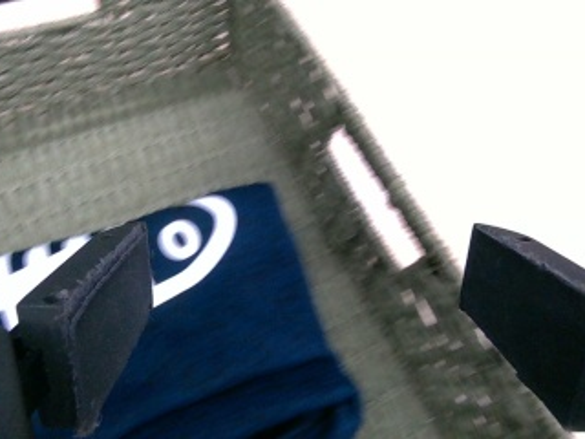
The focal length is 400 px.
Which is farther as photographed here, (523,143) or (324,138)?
(523,143)

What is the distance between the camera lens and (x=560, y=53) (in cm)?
40.4

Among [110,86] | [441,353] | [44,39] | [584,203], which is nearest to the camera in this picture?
[441,353]

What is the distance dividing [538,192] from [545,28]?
0.201 m

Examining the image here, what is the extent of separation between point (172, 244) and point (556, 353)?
22.1cm

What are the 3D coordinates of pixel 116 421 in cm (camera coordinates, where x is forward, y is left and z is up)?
(20.0, 9.2, -10.5)

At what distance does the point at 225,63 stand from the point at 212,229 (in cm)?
15.4

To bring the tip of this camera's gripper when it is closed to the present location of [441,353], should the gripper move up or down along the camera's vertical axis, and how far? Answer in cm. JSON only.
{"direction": "down", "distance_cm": 6.2}

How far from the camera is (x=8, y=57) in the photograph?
0.251 meters

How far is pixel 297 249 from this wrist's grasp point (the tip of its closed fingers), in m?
0.159

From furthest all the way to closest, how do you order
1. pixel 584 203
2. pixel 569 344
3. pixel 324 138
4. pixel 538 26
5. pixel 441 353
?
pixel 538 26
pixel 584 203
pixel 324 138
pixel 441 353
pixel 569 344

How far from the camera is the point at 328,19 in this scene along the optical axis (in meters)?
0.380

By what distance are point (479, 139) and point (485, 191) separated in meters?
0.050

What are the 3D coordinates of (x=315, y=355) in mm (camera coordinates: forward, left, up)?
(239, -13, -82)

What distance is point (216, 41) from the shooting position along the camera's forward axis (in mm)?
313

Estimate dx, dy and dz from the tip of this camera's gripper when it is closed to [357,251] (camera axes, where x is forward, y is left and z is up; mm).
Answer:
(133, -36, -12)

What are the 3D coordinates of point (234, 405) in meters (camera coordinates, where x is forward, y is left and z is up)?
(0.214, 0.032, -0.101)

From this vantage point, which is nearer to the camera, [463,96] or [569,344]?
[569,344]

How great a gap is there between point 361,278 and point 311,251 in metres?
0.040

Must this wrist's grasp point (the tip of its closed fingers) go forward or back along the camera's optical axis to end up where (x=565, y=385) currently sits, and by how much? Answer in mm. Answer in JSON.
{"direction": "back", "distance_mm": 42}

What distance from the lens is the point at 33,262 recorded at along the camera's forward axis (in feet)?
0.803

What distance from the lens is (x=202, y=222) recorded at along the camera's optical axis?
0.264m

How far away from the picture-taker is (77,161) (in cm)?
28.3

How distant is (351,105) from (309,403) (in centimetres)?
16.0

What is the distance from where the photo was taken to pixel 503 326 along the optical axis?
86 millimetres

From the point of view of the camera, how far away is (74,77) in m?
0.285

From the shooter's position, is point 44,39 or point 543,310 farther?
point 44,39
